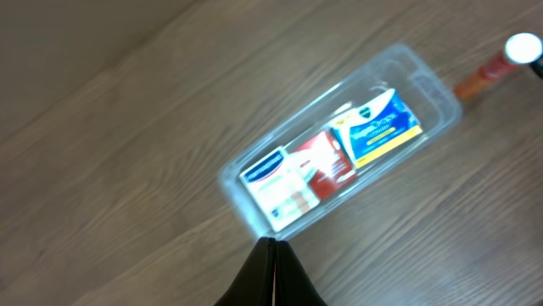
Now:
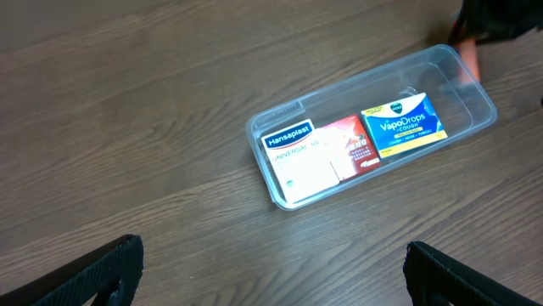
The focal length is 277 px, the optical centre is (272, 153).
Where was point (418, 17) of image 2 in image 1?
out of view
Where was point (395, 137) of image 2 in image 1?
[368, 144]
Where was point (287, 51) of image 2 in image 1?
[250, 72]
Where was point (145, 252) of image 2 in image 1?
[169, 291]
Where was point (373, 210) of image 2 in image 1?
[360, 216]
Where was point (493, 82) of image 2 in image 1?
[470, 52]
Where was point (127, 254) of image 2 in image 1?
on the gripper
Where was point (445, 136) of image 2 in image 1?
[419, 131]
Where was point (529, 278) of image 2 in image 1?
[523, 252]
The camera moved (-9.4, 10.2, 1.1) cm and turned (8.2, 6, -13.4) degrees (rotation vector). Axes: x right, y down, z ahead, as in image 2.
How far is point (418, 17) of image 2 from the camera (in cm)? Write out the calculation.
Match in image 1: out of view, so can't triangulate
Depth by eye ≈ 52.7 cm
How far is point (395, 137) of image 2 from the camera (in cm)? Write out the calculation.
Match in image 1: (368, 144)
Lens distortion: small
With the camera's turn undone = (368, 144) rotated by (-8.2, -6, 13.4) degrees = (333, 202)
Shift in y = 202 − 137 = 65 px
Pixels from centre = 202 − 153 = 49 px
Depth = (focal length × move down − pixels from centre × move ahead) ÷ shift = (277 × 10.2 − 49 × 1.1) ÷ 65 = (2825.4 − 53.9) ÷ 65 = 2771.5 ÷ 65 = 42.6 cm
